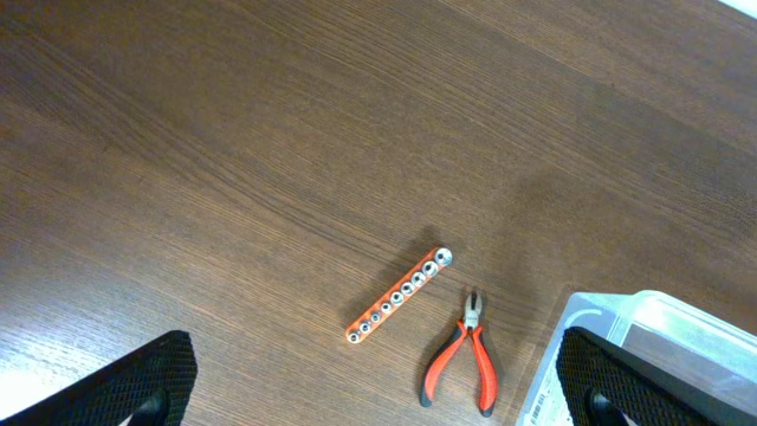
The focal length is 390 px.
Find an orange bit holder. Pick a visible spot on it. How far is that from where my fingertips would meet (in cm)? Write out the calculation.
Where the fingertips would meet: pixel (375, 349), depth ~ 9.5 cm
Orange bit holder: pixel (356, 335), depth ~ 34.7 cm
Forward = object depth - fingertip depth = 34.7 - 9.5 = 25.2 cm
Right of the fingertips ~ -2.0 cm
Down from the fingertips ~ 7.6 cm
Distance = sqrt(forward**2 + right**2 + down**2) = sqrt(25.2**2 + (-2.0)**2 + 7.6**2) = 26.4 cm
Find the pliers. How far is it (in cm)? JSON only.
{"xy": [468, 329], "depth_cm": 35.7}
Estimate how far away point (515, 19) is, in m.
0.40
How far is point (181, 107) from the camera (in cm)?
36.4
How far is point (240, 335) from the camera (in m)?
0.35
